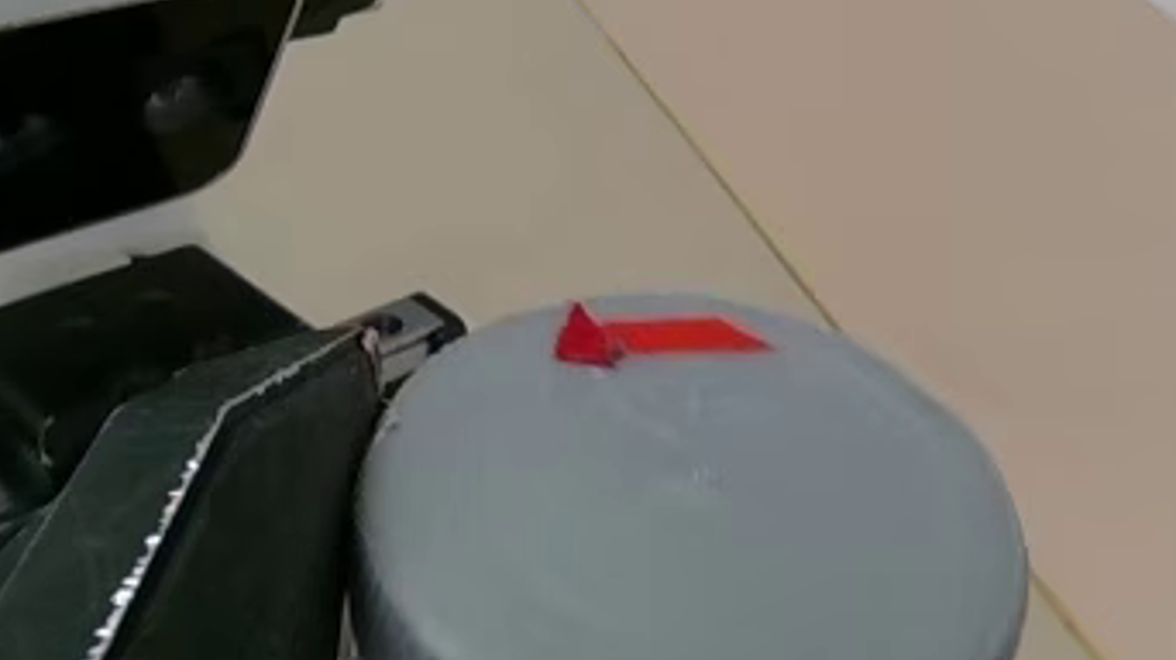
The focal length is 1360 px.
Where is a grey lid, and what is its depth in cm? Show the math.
Location: (682, 534)
Endpoints: (362, 575), (1026, 575)
Span in the image = 1026 − 362 = 664 px
Physical span ≈ 4.4 cm
Depth = focal length × physical span ÷ span in the image = 1360 × 4.4 ÷ 664 = 9.0 cm
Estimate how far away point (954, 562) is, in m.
0.090
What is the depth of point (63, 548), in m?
0.066
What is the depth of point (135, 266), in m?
0.173
